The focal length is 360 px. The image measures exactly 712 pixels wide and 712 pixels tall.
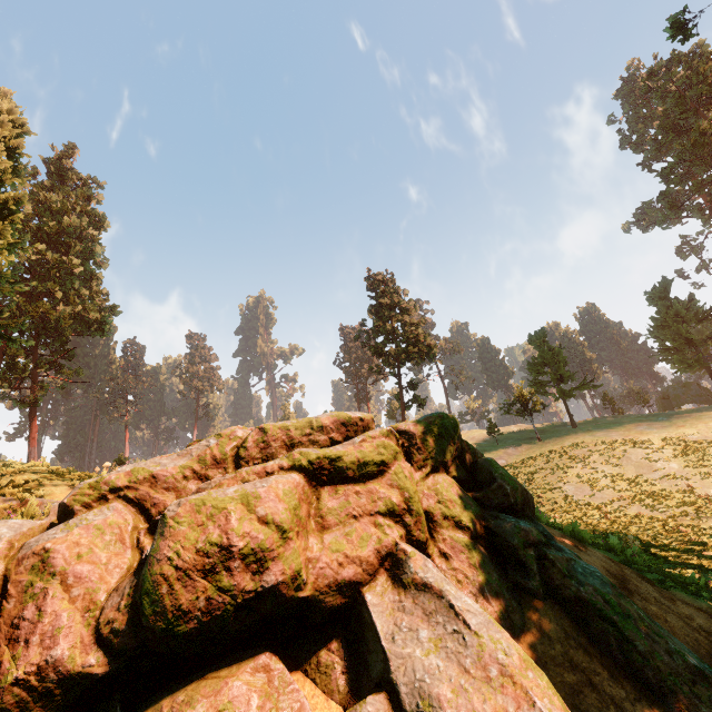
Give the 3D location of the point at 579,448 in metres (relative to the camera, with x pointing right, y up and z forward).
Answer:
(19.99, -8.33, 31.91)

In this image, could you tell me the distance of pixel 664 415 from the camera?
4034 centimetres

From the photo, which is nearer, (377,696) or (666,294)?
(377,696)

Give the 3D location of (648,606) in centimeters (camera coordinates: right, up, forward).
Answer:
(537, -461, 654)

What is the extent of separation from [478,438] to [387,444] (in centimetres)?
4962

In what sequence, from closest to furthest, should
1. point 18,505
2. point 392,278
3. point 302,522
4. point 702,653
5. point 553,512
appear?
point 302,522
point 702,653
point 18,505
point 553,512
point 392,278

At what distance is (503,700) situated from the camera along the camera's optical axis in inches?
145

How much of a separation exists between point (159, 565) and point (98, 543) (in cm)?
155

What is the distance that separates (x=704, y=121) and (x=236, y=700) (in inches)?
2492

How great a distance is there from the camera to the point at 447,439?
24.9ft

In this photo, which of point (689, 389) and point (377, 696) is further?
point (689, 389)

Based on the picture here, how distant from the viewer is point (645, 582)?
805 centimetres

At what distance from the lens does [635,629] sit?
5273mm

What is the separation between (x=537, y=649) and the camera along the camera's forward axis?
5.12 m

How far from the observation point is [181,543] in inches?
174

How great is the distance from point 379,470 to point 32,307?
37.8m

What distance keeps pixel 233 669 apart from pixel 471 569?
374 cm

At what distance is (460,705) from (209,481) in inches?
167

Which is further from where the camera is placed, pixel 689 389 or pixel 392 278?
pixel 689 389

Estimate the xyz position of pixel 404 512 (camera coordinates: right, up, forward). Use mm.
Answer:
(814, -2628, 5984)

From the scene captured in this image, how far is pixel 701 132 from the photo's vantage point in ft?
134

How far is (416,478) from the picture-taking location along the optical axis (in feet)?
22.5

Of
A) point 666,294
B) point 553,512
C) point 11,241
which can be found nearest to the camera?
point 11,241
